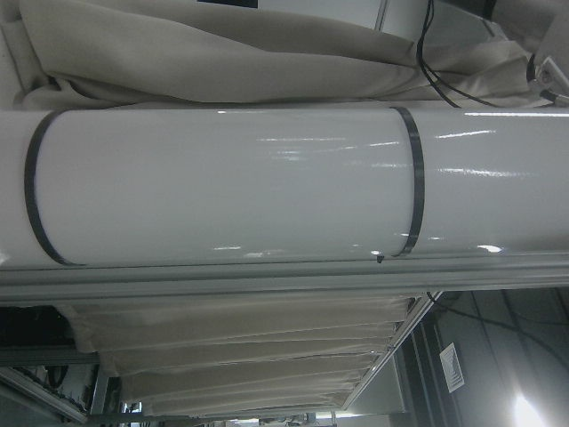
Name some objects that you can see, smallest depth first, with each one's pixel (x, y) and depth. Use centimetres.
- white glossy cylinder: [114, 187]; 27.0 cm
- white glossy cylinder: [19, 245]; 28.0 cm
- white glossy cylinder: [496, 181]; 28.9 cm
- metal frame: [411, 275]; 45.7 cm
- beige fabric curtain: [68, 53]; 55.9 cm

